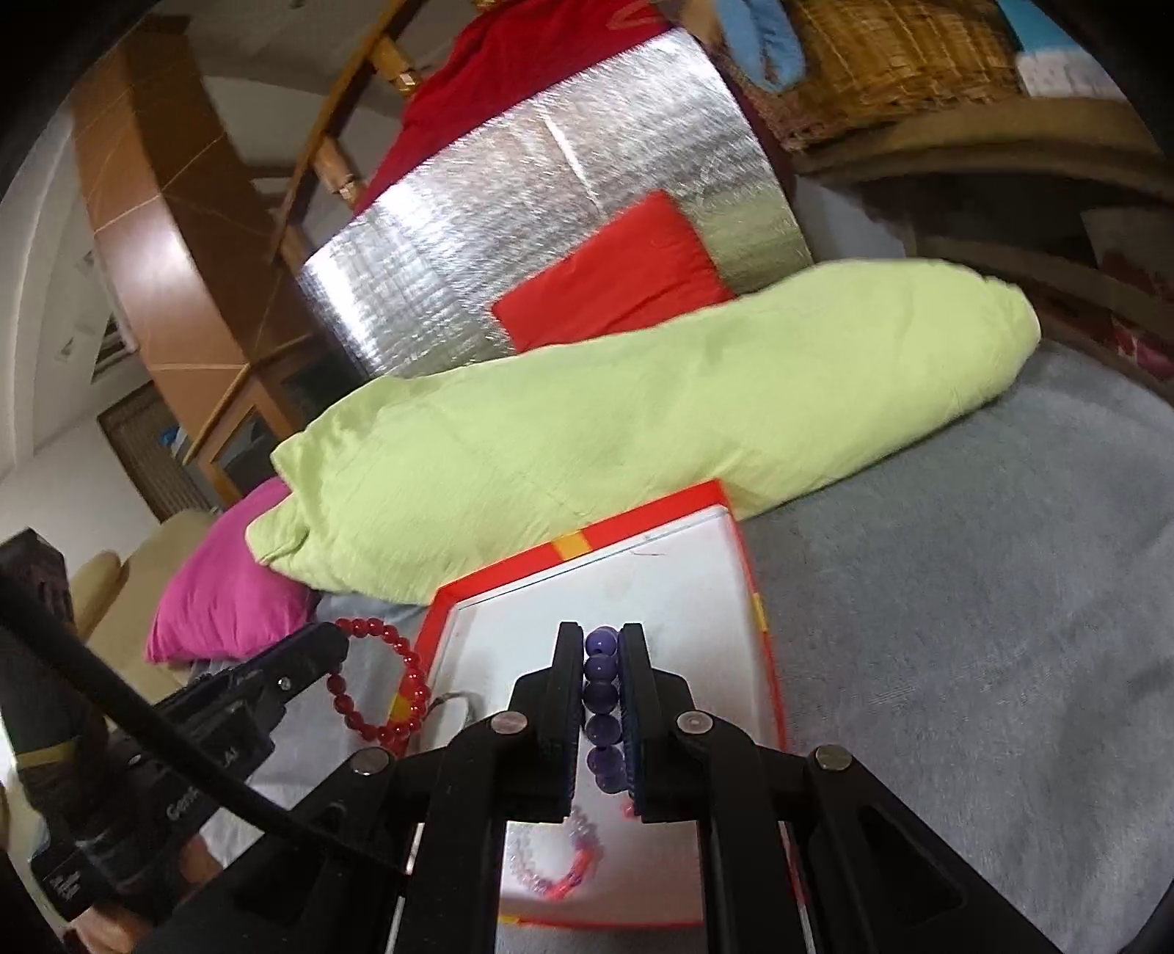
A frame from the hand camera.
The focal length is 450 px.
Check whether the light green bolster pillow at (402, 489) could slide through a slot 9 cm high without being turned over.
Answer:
Nope.
